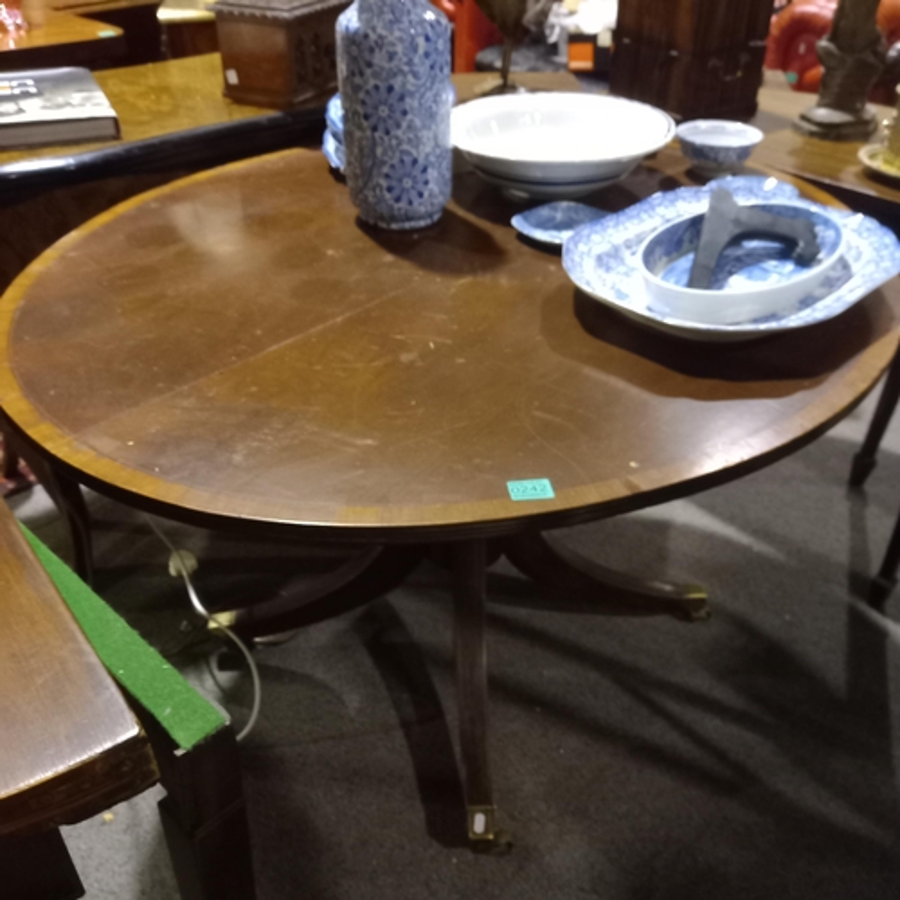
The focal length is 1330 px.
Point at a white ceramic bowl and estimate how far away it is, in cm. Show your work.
Pixel: (558, 135)
Edge pixels: (450, 134), (672, 135)
Apparent span = √((672 - 450)² + (135 - 134)²) = 222 px
True span ≈ 37.2 cm
Distance from the camera = focal length · true span / apparent span = 1330 · 37.2 / 222 = 222.9 cm
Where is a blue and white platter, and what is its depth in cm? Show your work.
Pixel: (555, 220)
Edge pixels: (513, 227), (607, 213)
Apparent span = √((607 - 513)² + (227 - 213)²) = 95 px
True span ≈ 14.6 cm
Distance from the camera = focal length · true span / apparent span = 1330 · 14.6 / 95 = 204.4 cm
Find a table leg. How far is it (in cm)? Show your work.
Pixel: (472, 692)
Edge pixels: (465, 544), (483, 846)
Apparent span = √((483 - 465)² + (846 - 544)²) = 303 px
True span ≈ 49.9 cm
Distance from the camera = focal length · true span / apparent span = 1330 · 49.9 / 303 = 219.0 cm
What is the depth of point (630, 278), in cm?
186.2
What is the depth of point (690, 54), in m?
2.621
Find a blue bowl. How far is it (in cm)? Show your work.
Pixel: (737, 269)
Edge pixels: (645, 281), (843, 252)
Apparent span = √((843 - 645)² + (281 - 252)²) = 200 px
True span ≈ 28.3 cm
Distance from the camera = focal length · true span / apparent span = 1330 · 28.3 / 200 = 188.2 cm
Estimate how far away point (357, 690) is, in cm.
244.7
